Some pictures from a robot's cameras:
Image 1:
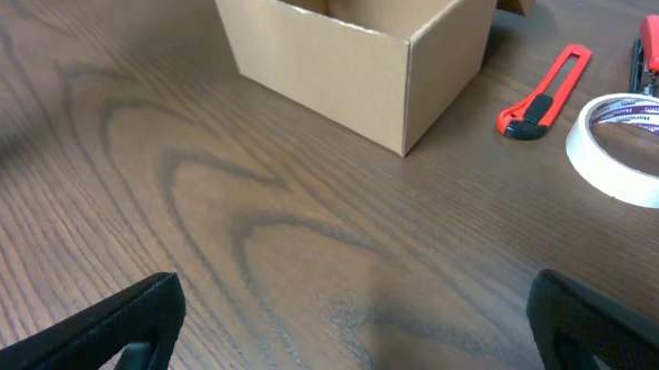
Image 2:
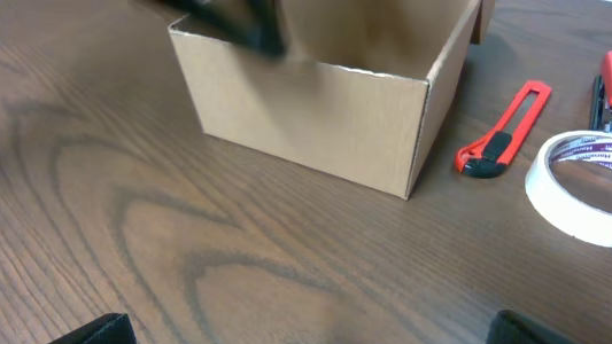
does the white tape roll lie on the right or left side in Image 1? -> right
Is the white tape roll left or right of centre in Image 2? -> right
